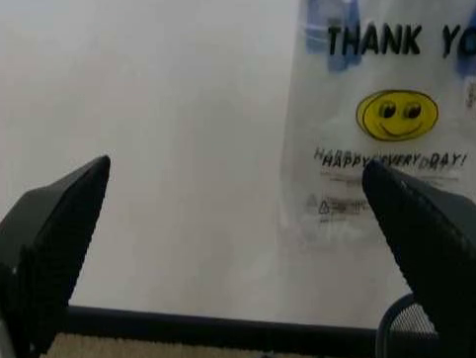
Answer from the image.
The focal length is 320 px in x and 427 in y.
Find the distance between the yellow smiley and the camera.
about 47.6 centimetres

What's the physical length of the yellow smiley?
about 11.8 centimetres

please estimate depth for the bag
about 46.0 centimetres

